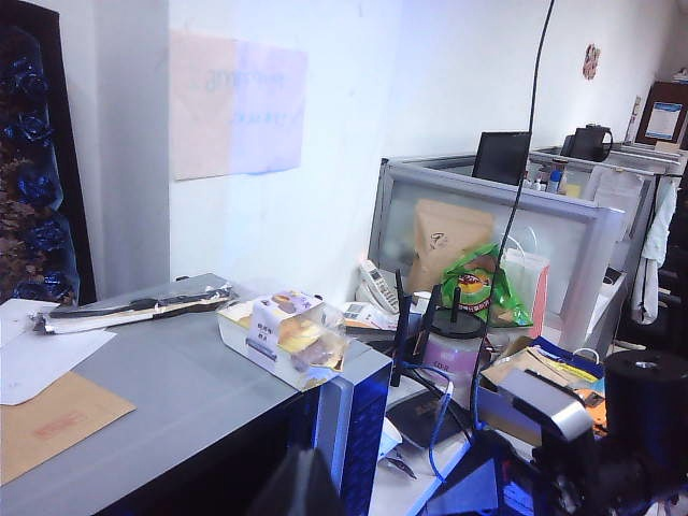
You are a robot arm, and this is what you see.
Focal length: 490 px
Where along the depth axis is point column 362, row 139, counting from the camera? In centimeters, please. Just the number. 112.5
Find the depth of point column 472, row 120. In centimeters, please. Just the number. 186.7
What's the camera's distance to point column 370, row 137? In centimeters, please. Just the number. 114.7
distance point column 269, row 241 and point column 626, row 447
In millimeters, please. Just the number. 715
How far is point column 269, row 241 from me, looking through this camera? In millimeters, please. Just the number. 962
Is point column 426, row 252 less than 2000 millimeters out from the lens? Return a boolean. true
